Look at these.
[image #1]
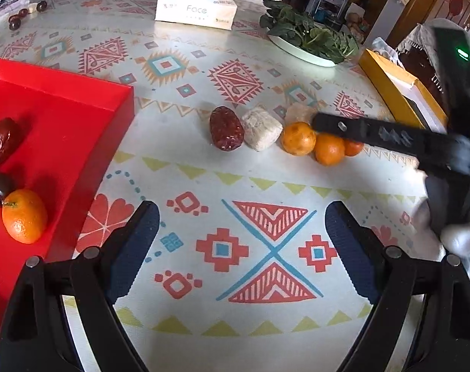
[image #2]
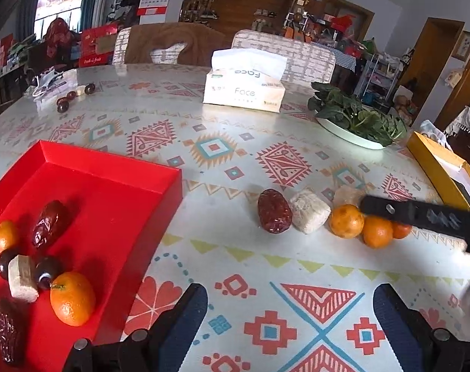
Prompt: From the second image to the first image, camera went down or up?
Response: down

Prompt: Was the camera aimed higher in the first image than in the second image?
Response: no

